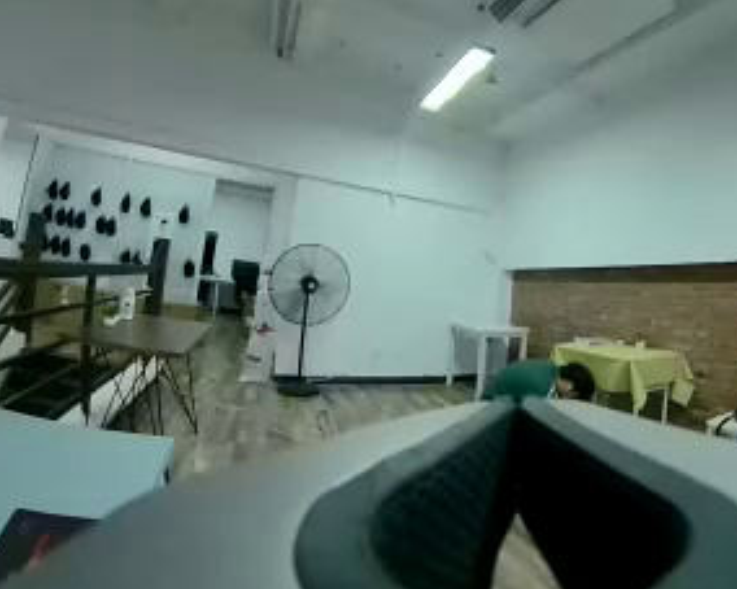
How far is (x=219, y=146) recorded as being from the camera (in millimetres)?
3874

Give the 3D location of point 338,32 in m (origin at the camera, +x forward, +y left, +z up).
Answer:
(3.338, 0.435, 2.461)

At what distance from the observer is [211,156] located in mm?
3875

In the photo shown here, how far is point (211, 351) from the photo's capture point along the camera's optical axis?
5.104 m

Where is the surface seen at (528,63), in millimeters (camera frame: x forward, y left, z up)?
(2978, -1380, 2140)

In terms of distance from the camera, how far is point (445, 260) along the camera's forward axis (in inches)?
174.17

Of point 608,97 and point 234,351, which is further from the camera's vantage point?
point 234,351

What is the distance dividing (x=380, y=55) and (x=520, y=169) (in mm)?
2032

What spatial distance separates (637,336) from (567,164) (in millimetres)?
1813

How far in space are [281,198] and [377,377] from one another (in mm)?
2887

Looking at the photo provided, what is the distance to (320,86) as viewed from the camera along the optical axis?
397.5 cm

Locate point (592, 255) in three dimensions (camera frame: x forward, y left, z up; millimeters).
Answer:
(3013, -1926, 284)

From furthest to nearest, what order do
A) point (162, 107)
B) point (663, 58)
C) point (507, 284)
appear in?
point (507, 284)
point (162, 107)
point (663, 58)

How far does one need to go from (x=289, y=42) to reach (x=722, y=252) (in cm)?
425.3

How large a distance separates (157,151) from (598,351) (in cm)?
568.6

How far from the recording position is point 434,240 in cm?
439.2

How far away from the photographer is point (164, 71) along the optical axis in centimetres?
366.5

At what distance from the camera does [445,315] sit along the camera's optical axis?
14.568ft

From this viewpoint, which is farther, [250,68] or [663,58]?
[250,68]

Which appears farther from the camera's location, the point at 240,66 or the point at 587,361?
the point at 240,66

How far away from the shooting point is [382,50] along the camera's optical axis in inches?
136.61

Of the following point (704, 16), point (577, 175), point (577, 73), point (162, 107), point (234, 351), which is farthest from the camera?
point (234, 351)

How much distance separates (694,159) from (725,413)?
5.988 ft
